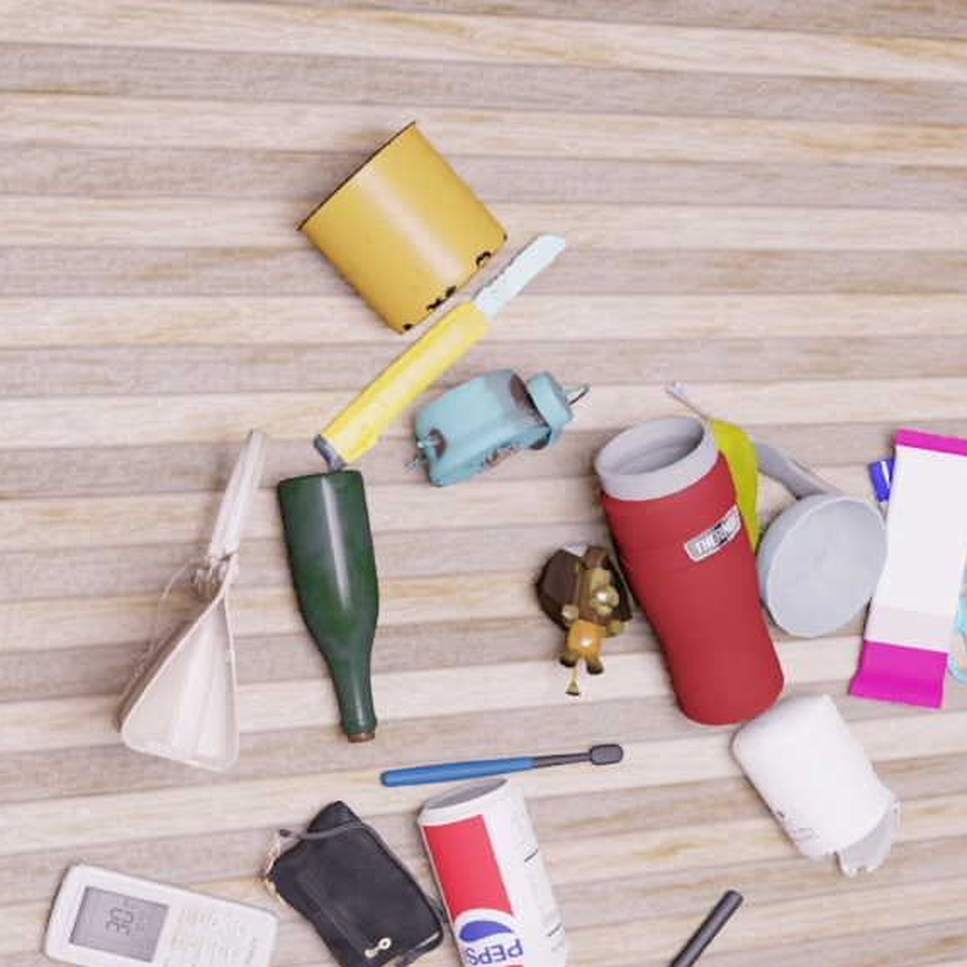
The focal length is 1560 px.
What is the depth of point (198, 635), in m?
0.885
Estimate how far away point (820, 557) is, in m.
1.075
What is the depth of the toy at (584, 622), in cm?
104.1
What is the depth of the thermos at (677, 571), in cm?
103.0
